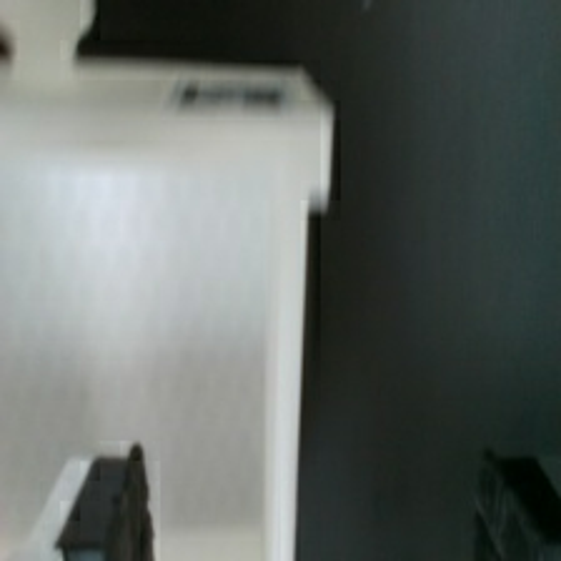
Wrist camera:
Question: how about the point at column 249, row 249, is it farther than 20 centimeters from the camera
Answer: No.

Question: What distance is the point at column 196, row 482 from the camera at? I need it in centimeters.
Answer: Around 13.1 centimeters.

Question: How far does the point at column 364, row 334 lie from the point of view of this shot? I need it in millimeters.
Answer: Around 129 millimeters.

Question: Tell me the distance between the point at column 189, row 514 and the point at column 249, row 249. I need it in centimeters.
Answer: Around 5.6 centimeters.

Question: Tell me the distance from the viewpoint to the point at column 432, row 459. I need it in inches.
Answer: Around 5.6 inches.

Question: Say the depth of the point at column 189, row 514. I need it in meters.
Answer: Around 0.133 meters.

